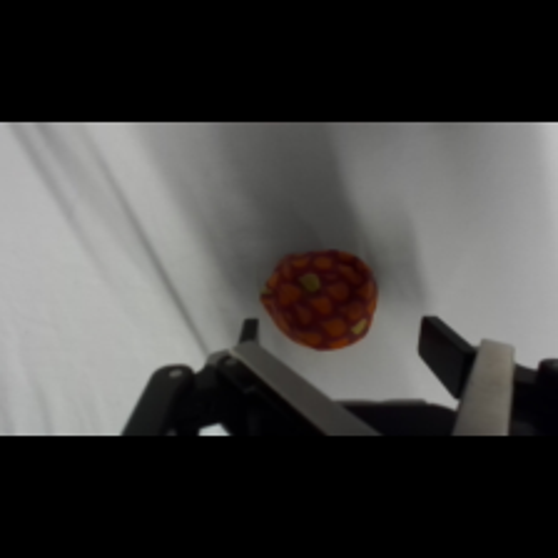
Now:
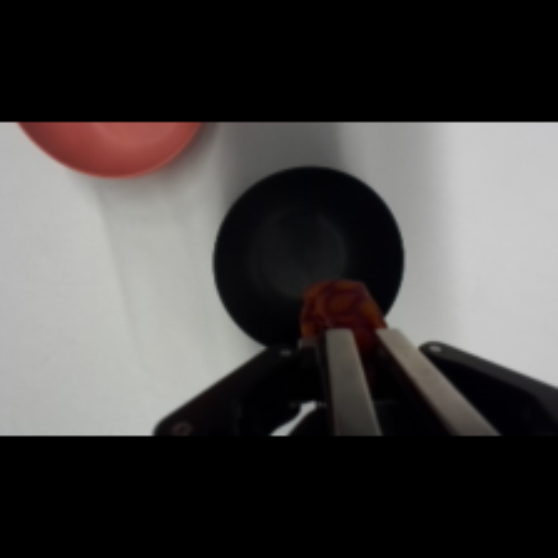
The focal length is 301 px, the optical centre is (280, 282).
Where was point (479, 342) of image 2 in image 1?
out of view
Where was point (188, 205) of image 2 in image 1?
out of view
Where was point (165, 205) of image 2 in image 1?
out of view
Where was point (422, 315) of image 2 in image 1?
out of view
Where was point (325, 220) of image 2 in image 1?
out of view
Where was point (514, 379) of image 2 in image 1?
on the gripper
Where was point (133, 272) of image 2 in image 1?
out of view
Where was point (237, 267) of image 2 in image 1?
out of view
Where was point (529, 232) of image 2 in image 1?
out of view
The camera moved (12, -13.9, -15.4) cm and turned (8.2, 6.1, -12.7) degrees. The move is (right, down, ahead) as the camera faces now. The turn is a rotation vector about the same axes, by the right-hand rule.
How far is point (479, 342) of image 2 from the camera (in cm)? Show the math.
In image 1: out of view, so can't triangulate
Depth ≈ 36.2 cm
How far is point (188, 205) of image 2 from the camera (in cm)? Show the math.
In image 1: out of view, so can't triangulate
Depth ≈ 32.4 cm
